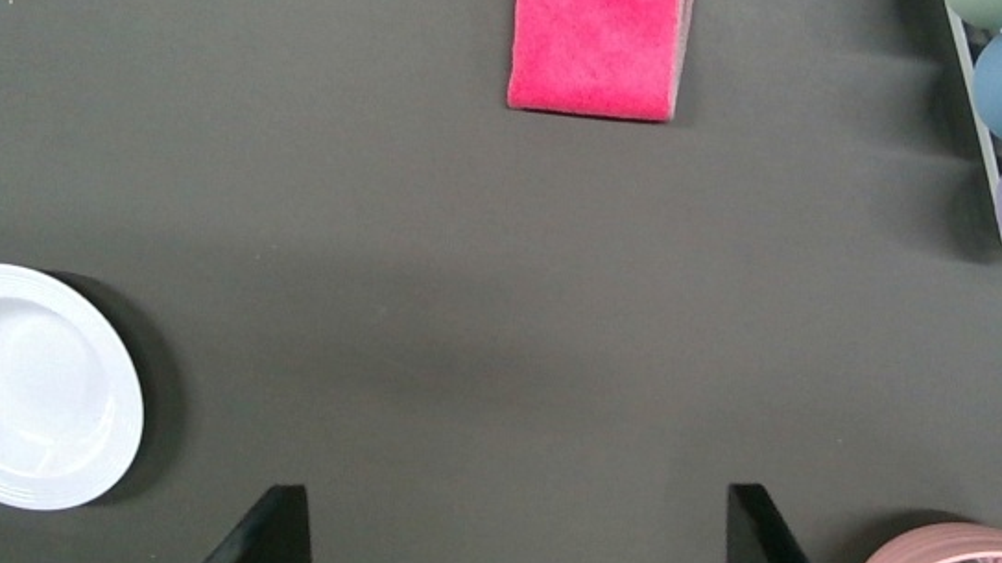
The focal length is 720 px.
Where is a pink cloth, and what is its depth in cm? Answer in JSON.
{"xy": [602, 15], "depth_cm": 50.0}
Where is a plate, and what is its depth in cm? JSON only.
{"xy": [48, 384], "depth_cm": 62.0}
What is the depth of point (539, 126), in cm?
53.6
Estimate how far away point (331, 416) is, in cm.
60.6
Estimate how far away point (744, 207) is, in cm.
53.3
